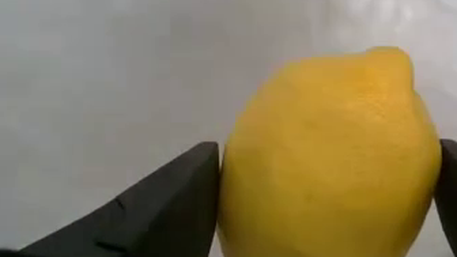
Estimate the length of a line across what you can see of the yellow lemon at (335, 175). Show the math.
Actual size ≈ 4.6 cm
Edges: (222, 169), (435, 182)
Size in pixels = √((435 - 222)² + (182 - 169)²) = 213 px
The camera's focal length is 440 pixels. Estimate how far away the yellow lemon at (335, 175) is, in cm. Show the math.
Distance from the camera = focal length · actual size / size in pixels = 440 · 4.6 / 213 = 9.5 cm
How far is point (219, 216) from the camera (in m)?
0.100
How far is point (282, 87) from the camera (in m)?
0.097
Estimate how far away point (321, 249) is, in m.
0.089
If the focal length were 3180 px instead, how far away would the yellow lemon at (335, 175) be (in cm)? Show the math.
Distance from the camera = focal length · actual size / size in pixels = 3180 · 4.6 / 213 = 68.7 cm
